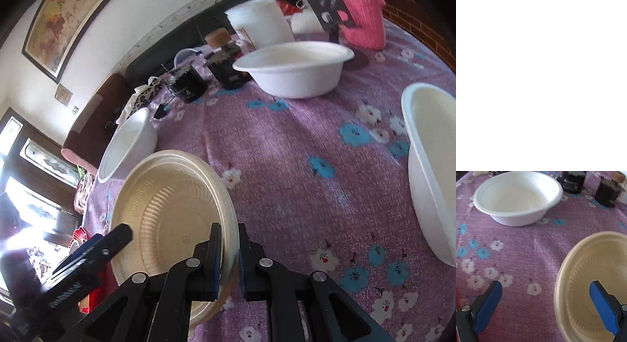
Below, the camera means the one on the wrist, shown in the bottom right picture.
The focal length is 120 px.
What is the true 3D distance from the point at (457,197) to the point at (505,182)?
14.9 cm
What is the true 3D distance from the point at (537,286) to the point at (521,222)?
9.8 cm
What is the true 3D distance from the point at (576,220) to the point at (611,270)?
11.6 cm
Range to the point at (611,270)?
15.2 cm
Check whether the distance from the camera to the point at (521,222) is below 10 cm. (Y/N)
N
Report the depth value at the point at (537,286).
16.0 cm
